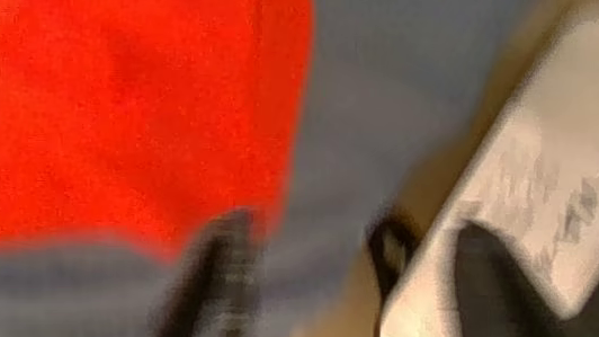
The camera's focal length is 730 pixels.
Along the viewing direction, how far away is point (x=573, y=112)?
18.6 inches.
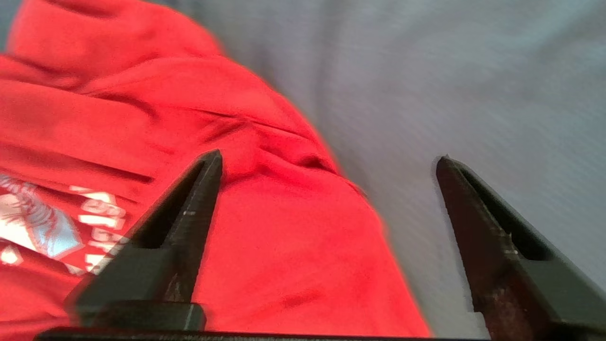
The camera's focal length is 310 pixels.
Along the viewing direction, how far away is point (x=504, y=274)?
2.9 inches.
